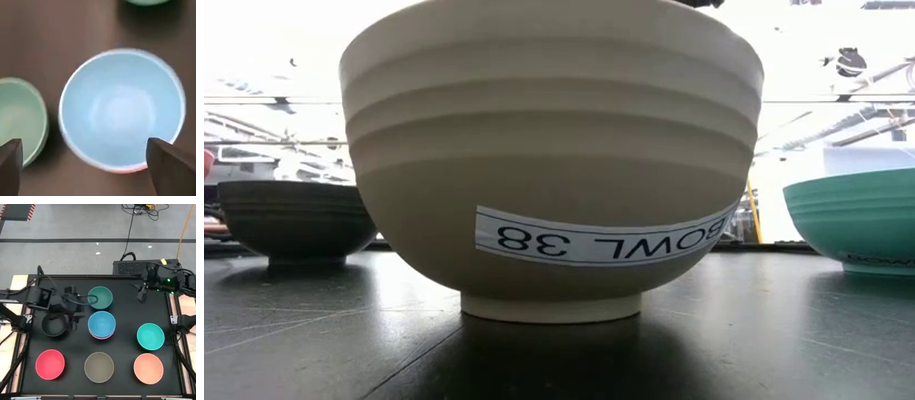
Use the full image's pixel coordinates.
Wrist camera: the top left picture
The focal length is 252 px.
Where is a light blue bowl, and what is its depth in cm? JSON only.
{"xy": [122, 109], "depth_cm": 37.0}
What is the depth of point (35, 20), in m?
0.51
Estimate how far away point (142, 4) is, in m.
0.45
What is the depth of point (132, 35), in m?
0.44
